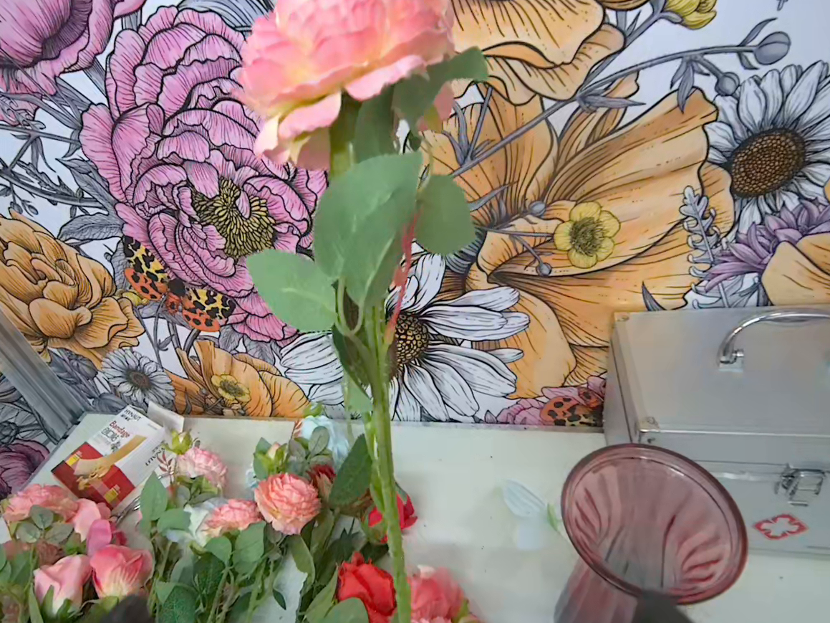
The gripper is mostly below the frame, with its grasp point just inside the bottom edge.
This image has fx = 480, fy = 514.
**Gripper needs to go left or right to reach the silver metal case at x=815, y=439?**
right

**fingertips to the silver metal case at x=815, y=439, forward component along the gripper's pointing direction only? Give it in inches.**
9.4 inches

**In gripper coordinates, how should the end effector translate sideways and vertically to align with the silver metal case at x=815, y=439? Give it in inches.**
12.8 inches right and 5.5 inches down

